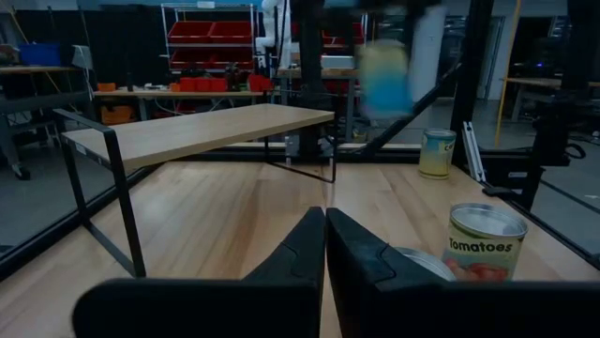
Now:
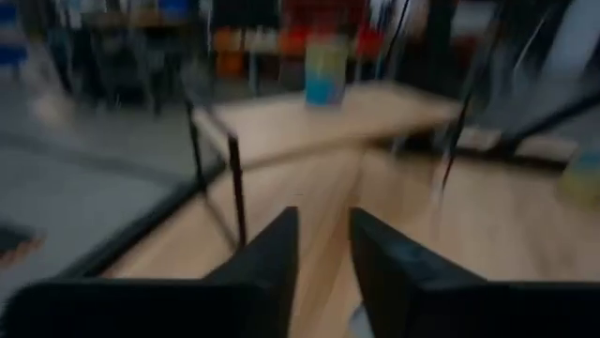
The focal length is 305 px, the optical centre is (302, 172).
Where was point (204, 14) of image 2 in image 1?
[81, 64]
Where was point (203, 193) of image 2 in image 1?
[86, 227]
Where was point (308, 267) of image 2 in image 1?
[212, 267]
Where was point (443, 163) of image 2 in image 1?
[330, 166]
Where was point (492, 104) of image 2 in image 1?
[373, 131]
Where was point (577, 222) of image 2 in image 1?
[434, 193]
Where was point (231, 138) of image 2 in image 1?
[107, 135]
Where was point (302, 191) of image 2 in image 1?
[201, 206]
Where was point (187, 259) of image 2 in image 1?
[68, 289]
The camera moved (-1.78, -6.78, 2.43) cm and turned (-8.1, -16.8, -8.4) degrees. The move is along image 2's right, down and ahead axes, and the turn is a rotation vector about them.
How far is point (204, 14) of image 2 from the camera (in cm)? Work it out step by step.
Same point in image 1: (81, 64)
Lens distortion: small
Corrected for the turn = (81, 64) rotated by (8.1, 16.8, 8.4) degrees = (206, 9)
Disparity in y = 9 − 14 = -5 px, too small to triangulate
Estimated depth ≈ 364.4 cm
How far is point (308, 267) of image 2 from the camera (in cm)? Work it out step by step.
Same point in image 1: (212, 267)
Lens distortion: small
Corrected for the turn = (212, 267) rotated by (8.1, 16.8, 8.4) degrees = (296, 211)
Disparity in y = 211 − 267 = -56 px
Pixels from centre = 211 − 172 = 39 px
Depth = (focal length × move down − pixels from centre × move ahead) / disparity = (305 × (-6.78) − 39 × 2.43) / (-56) = (-2067.9 − 94.77) / (-56) = -2162.67 / (-56) = 38.6 cm
